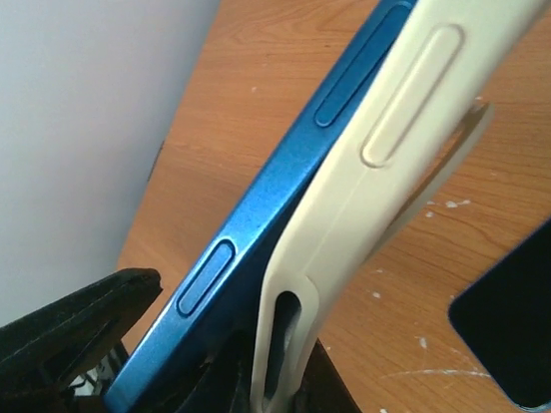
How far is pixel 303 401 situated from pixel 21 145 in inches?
28.51

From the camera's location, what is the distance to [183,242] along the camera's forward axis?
0.534m

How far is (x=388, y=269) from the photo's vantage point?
0.962 feet

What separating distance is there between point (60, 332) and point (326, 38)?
0.408 metres

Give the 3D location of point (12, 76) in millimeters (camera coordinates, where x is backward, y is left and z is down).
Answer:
(-602, 413, -205)

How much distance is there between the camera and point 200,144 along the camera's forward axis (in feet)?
1.911

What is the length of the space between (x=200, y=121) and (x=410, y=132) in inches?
22.91

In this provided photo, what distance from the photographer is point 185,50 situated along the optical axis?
745 mm

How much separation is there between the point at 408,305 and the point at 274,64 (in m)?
0.345

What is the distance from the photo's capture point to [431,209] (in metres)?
0.282

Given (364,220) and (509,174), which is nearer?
(364,220)

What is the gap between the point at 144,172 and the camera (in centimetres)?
76.0

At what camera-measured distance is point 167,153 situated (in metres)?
0.662

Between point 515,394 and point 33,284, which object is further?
point 33,284

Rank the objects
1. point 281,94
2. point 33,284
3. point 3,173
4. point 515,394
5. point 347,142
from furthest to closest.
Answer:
point 33,284, point 3,173, point 281,94, point 515,394, point 347,142

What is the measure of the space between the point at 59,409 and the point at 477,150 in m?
0.276

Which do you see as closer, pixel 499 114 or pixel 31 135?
pixel 499 114

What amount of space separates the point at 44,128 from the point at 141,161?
0.172m

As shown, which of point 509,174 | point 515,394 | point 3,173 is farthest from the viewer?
point 3,173

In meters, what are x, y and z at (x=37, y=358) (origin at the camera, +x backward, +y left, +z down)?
(-0.096, 0.060, 0.039)

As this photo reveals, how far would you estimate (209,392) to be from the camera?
0.060m

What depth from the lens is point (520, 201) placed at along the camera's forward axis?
0.241 meters

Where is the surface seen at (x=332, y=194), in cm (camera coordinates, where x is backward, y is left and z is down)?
(-5.4, -0.8, -0.2)
